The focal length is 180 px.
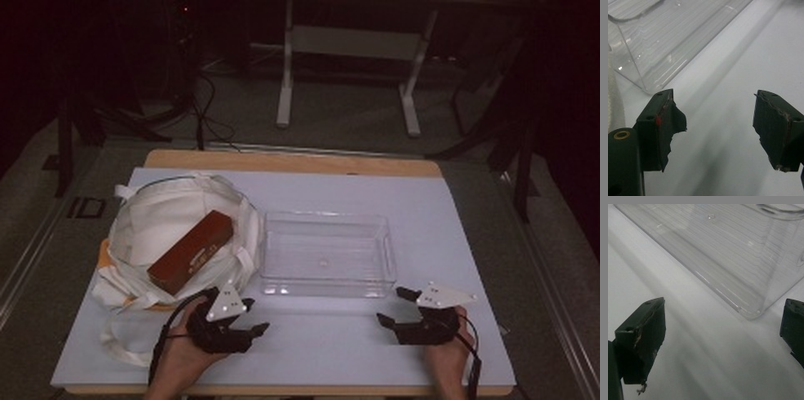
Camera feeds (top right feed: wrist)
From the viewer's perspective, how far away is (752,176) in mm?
132

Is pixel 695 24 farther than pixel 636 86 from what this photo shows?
Yes

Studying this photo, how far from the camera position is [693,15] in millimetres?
227

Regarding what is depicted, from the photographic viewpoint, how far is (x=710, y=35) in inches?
8.21

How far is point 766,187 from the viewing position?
128 millimetres

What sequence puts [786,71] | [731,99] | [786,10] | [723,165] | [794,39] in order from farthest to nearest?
1. [786,10]
2. [794,39]
3. [786,71]
4. [731,99]
5. [723,165]

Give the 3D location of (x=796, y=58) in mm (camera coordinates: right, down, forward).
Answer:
(98, -43, 196)

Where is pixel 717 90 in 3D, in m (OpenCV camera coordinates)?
(0.011, -0.007, 0.169)

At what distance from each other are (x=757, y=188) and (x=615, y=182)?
0.11 meters

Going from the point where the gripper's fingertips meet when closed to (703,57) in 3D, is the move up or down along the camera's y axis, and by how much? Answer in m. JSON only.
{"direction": "up", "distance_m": 0.045}

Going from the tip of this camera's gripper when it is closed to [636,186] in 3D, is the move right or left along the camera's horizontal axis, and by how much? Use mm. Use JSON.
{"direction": "left", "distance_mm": 24}

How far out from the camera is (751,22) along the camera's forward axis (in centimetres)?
22.5

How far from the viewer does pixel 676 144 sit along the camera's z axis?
141mm

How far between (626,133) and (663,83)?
0.10 meters

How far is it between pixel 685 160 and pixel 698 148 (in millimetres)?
14

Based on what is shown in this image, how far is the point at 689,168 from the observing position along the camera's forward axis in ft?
0.43

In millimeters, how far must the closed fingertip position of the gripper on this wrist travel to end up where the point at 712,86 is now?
61

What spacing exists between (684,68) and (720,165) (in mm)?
99

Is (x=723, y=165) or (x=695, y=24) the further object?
(x=695, y=24)

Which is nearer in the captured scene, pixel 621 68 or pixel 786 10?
pixel 621 68

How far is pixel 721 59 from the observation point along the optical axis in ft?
0.62

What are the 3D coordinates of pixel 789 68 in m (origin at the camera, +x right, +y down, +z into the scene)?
(0.087, -0.031, 0.188)

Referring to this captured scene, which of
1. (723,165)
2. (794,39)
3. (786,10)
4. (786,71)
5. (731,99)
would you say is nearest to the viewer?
(723,165)

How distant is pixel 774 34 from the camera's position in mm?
214

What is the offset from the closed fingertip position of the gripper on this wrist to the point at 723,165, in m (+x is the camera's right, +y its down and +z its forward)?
(0.008, 0.049, 0.023)

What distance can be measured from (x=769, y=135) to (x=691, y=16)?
19.2 cm
